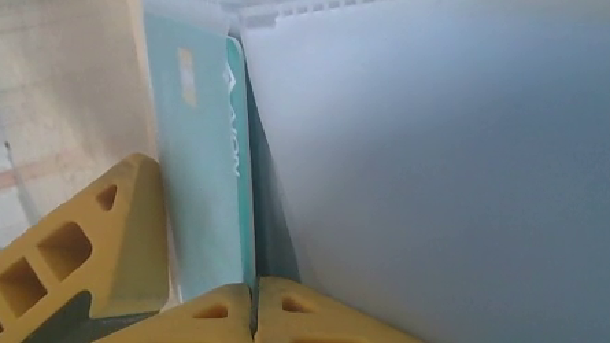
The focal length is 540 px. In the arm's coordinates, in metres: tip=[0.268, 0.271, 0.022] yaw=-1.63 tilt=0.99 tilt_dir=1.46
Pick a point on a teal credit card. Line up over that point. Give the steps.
Teal credit card: at (198, 63)
Spot straight below the gripper: (278, 297)
Gap right in the picture: about -0.023 m
Gap up in the picture: about 0.037 m
Picture right, in the arm's axes = (cos(yaw), sin(yaw)) = (cos(-1.63), sin(-1.63)) = (-0.059, -0.998)
Picture up, in the arm's axes = (-sin(yaw), cos(yaw)) = (0.998, -0.059)
Move = gap right * picture right + gap up * picture up = -0.023 * (-0.059, -0.998) + 0.037 * (0.998, -0.059) = (0.038, 0.021) m
New position = tip + move = (0.268, 0.271) + (0.038, 0.021) = (0.306, 0.292) m
Distance to move = sqrt(0.038^2 + 0.021^2) = 0.043 m
Lined up before the move (within 0.02 m)? 0.043 >= 0.02, so no
